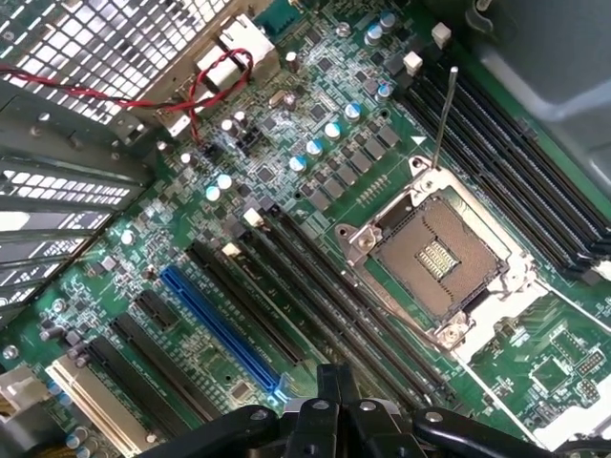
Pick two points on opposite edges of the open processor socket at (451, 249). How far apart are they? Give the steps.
Physical size ≈ 7.8 cm
Edges: (387, 308), (491, 214)
Size in the image = sqrt((491 - 387)^2 + (308 - 214)^2) = 140 px
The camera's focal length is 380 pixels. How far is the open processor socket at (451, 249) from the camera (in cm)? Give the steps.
Distance = focal length * physical size / size in the image = 380 * 7.8 / 140 = 21.2 cm
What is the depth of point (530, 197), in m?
0.204
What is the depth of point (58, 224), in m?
0.179
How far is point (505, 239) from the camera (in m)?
0.208
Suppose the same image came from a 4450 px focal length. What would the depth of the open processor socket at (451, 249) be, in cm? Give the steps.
Distance = focal length * physical size / size in the image = 4450 * 7.8 / 140 = 247.9 cm
